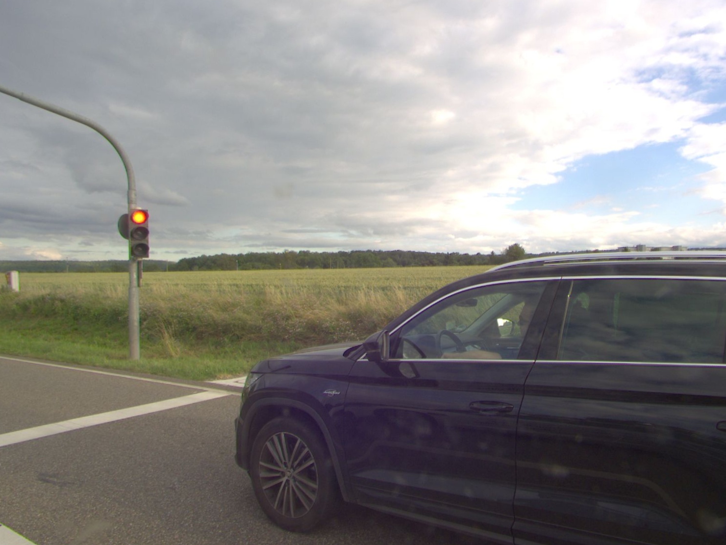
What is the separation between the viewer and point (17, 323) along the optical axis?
2294cm

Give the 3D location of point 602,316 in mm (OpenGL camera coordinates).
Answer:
(1134, -198, -2190)

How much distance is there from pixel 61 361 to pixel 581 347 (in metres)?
12.1

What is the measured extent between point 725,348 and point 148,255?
12.0m

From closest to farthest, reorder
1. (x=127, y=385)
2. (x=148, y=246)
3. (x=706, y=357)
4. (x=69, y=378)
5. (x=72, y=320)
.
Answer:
(x=706, y=357), (x=127, y=385), (x=69, y=378), (x=148, y=246), (x=72, y=320)

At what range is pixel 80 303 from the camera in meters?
20.9

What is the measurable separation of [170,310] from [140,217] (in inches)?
203

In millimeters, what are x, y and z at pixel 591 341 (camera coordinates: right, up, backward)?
(1086, -314, -2195)

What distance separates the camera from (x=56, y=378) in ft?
29.6

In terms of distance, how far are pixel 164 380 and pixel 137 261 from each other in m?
4.42

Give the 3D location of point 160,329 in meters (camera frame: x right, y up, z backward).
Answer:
(-6.69, -1.84, -16.52)

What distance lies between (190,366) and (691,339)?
29.5 feet

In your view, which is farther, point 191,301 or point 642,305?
point 191,301

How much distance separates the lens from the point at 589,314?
224cm

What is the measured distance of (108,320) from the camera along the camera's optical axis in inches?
746

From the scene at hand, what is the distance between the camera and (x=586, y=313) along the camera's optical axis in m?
2.29

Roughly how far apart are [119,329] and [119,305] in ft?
3.65

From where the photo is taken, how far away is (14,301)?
959 inches

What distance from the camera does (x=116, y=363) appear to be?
1051 cm

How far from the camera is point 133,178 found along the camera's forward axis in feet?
39.6

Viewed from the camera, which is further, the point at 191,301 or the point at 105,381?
the point at 191,301

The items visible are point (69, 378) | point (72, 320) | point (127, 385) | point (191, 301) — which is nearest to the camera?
point (127, 385)

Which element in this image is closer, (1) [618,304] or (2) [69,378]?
(1) [618,304]
